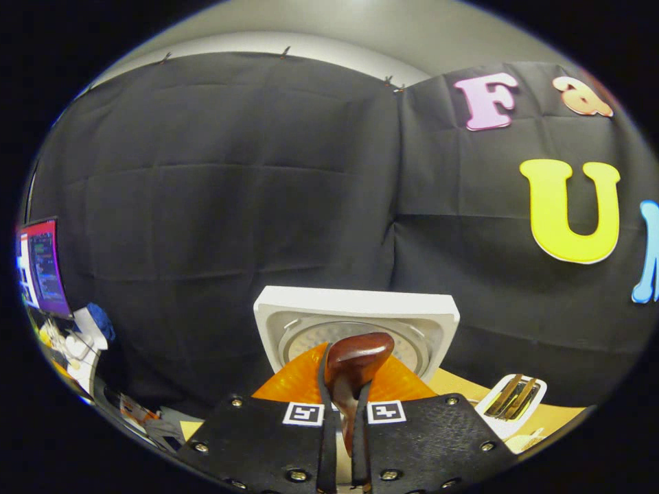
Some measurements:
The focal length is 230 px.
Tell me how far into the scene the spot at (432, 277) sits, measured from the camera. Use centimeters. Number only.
66.1
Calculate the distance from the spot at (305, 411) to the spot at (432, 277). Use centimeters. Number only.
69.3
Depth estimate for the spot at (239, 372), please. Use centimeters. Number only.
80.8
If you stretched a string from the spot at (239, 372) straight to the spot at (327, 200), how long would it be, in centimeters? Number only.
98.2
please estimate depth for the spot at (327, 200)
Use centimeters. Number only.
90.1
